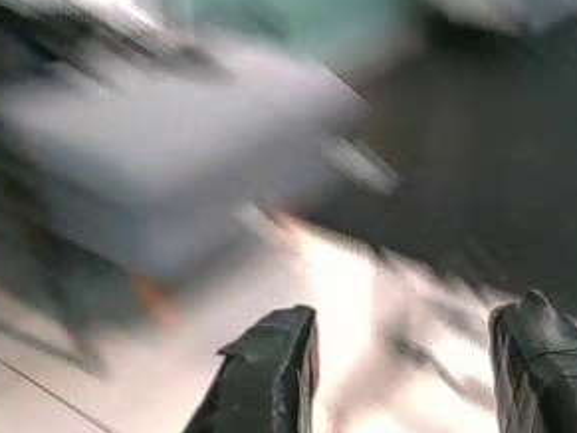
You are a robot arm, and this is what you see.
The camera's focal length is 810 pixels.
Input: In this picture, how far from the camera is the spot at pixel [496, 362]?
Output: 4.0 inches
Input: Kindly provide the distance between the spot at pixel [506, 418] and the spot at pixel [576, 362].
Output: 0.6 inches
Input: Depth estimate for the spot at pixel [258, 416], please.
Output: 3.0 inches
